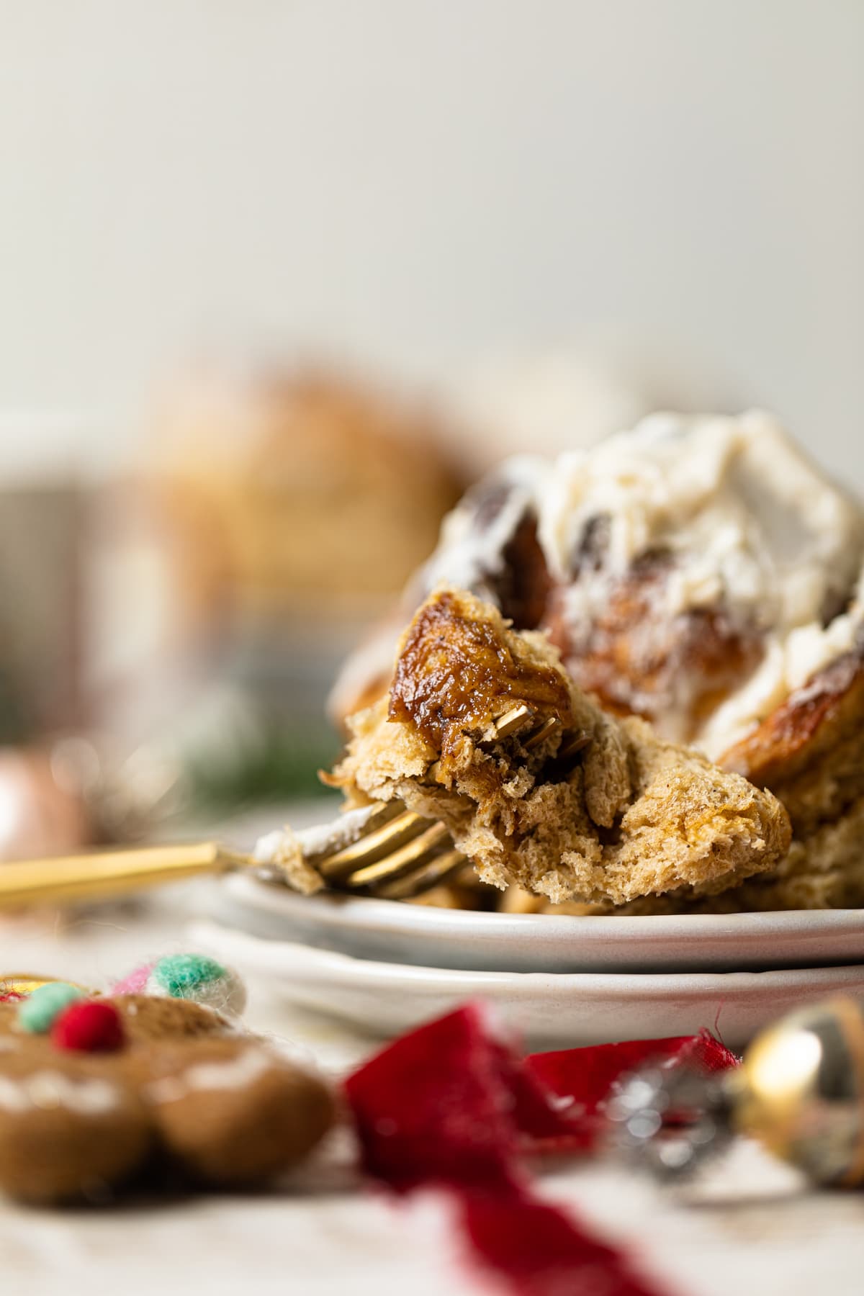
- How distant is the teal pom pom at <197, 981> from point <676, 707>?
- Roughly 13 cm in a straight line.
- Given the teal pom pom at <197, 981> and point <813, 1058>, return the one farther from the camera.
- I'd go with the teal pom pom at <197, 981>.
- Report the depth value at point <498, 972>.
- Looks like 43 cm.
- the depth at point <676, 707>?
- The depth is 49 cm.
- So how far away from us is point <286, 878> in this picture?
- It's about 48 cm away.
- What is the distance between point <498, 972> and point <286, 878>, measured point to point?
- That's roughly 6 cm.
